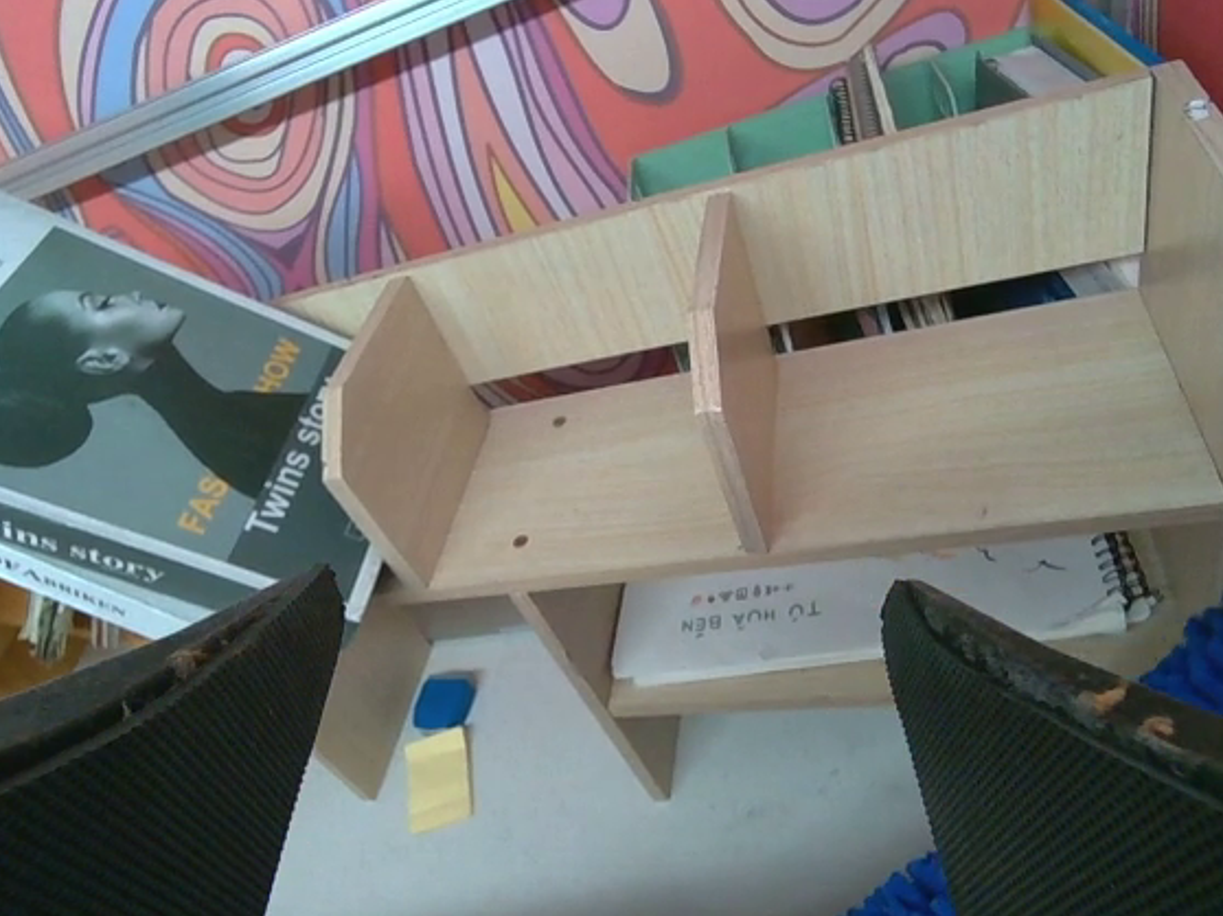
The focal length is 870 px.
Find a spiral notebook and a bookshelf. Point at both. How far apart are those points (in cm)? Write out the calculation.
Spiral notebook: at (746, 623), depth ≈ 51.2 cm
Bookshelf: at (1121, 410), depth ≈ 37.9 cm
Offset across the image ≈ 18.5 cm
Depth offset = 51.2 − 37.9 = 13.3 cm
Straight-line distance = √(offset across the image² + depth offset²) = √(18.5² + 13.3²) = 22.8 cm
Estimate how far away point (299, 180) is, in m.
0.741
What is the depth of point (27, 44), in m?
0.661
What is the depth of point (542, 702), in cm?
70.1
